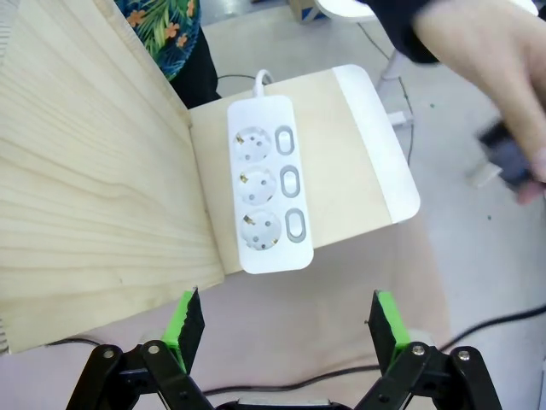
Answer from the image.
How wide is the white power strip at (271, 217), so I know how far to open the claw? Answer in cm.
Answer: 6.9
how far away is the white power strip at (271, 217) from the camera in this shot
Answer in cm.
Answer: 28.7
